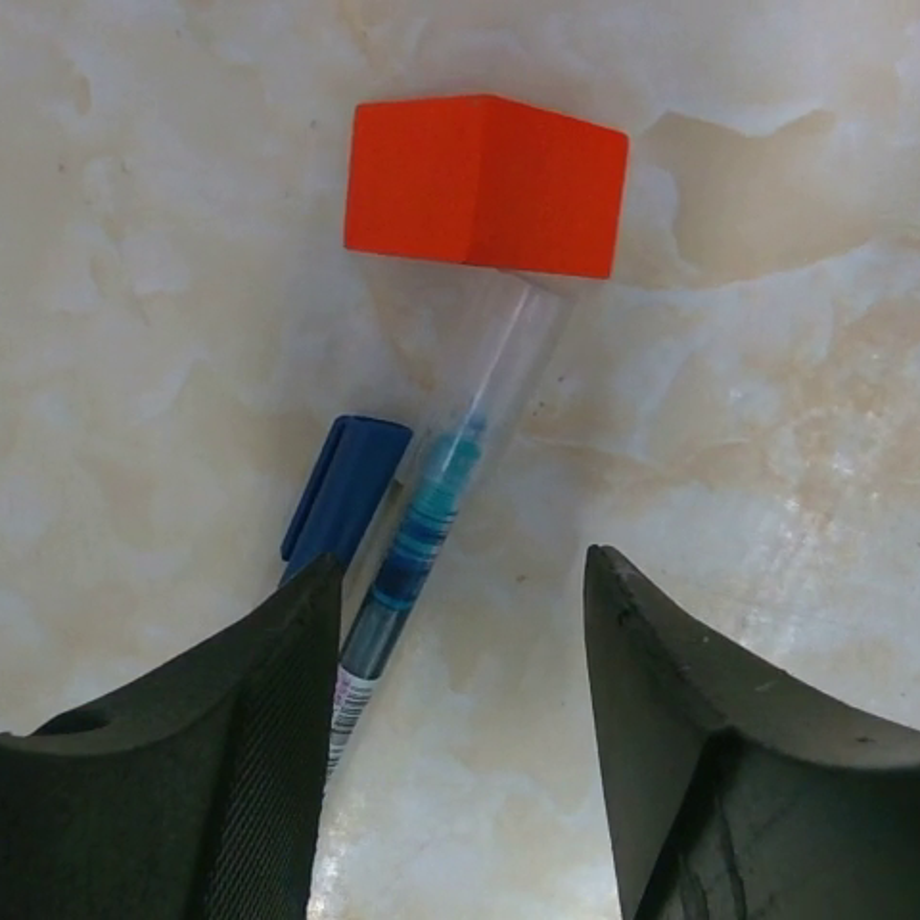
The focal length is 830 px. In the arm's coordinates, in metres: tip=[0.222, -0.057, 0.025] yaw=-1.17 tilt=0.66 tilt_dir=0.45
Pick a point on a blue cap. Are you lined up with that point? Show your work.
Blue cap: pixel (345, 489)
Where the gripper would land if lowered vertically: (470, 543)
Gap right in the picture ~ -0.023 m
Gap up in the picture ~ 0.013 m
Picture right, in the arm's axes = (cos(yaw), sin(yaw)) = (cos(-1.17), sin(-1.17)) = (0.390, -0.921)
Picture up, in the arm's axes = (-sin(yaw), cos(yaw)) = (0.921, 0.390)
Move = gap right * picture right + gap up * picture up = -0.023 * (0.390, -0.921) + 0.013 * (0.921, 0.390) = (0.003, 0.026) m
Target = tip + move = (0.222, -0.057) + (0.003, 0.026) = (0.225, -0.031) m
Length of the move = sqrt(0.003**2 + 0.026**2) = 0.026 m
Lined up (within 0.02 m)? 0.026 >= 0.02, so no
